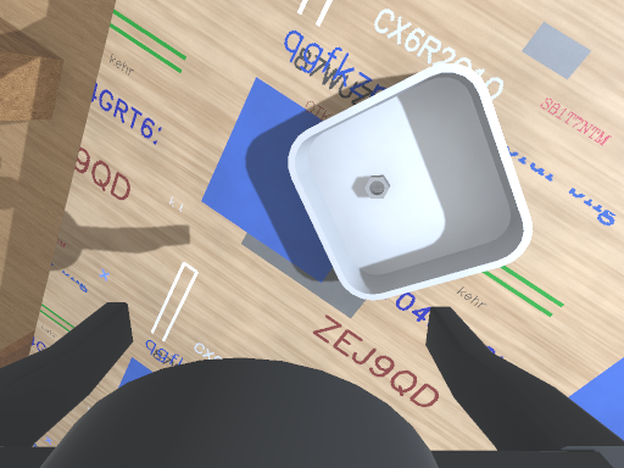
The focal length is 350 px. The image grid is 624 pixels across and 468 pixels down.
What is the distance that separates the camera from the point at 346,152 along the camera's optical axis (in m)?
0.268

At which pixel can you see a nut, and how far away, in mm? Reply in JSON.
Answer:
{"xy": [377, 194], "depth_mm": 266}

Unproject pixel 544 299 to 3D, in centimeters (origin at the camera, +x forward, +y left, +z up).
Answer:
(26.6, -17.5, -4.9)

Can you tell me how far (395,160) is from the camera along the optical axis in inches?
10.22

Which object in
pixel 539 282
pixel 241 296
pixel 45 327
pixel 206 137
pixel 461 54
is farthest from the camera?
pixel 45 327

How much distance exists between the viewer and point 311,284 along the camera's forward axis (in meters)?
0.317

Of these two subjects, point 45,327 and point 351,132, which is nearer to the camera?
point 351,132

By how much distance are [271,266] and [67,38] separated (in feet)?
4.352

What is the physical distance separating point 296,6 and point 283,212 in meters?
0.151

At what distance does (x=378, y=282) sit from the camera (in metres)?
0.280

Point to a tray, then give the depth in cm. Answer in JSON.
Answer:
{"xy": [427, 193], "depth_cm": 26.1}

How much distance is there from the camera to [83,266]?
1.277 feet

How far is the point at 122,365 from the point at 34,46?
125.9 centimetres

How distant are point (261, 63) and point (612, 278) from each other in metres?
0.296

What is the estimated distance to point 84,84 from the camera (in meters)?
1.207

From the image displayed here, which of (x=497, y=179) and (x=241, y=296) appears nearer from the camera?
(x=497, y=179)

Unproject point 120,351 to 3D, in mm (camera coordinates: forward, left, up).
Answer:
(123, 67, -41)

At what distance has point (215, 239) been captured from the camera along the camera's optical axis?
33.0 centimetres

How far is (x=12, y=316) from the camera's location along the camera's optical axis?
174.6 cm
